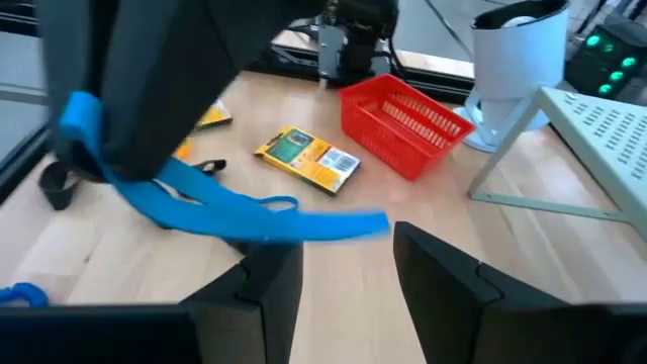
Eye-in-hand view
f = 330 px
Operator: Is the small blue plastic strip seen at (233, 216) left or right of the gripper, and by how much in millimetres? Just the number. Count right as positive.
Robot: -30
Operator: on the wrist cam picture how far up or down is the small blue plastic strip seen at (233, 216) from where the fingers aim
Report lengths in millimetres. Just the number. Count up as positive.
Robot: 24
